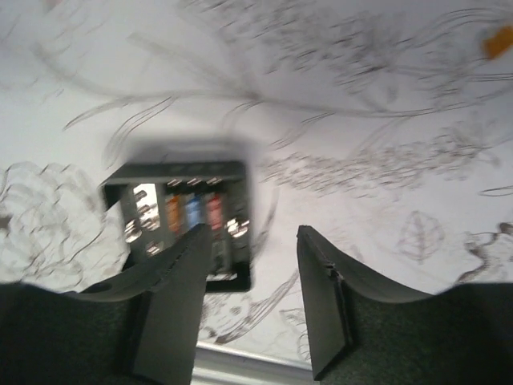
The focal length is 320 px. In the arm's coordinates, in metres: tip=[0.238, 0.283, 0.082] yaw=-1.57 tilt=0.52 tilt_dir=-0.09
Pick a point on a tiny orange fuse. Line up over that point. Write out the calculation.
Tiny orange fuse: pixel (499, 43)
Going straight down, the gripper lands at: (246, 191)
Gap right in the picture ≈ 0.157 m
Gap up in the picture ≈ 0.087 m
Picture right, in the arm's axes = (cos(yaw), sin(yaw)) = (cos(-1.57), sin(-1.57)) = (0.001, -1.000)
Picture up, in the arm's axes = (-sin(yaw), cos(yaw)) = (1.000, 0.001)
Move = gap right * picture right + gap up * picture up = 0.157 * (0.001, -1.000) + 0.087 * (1.000, 0.001) = (0.087, -0.157) m
Goal = tip + move = (0.238, 0.283) + (0.087, -0.157) = (0.325, 0.126) m
Distance to move = sqrt(0.087^2 + (-0.157)^2) = 0.179 m
Lined up before moving (within 0.02 m)? 0.179 >= 0.02, so no
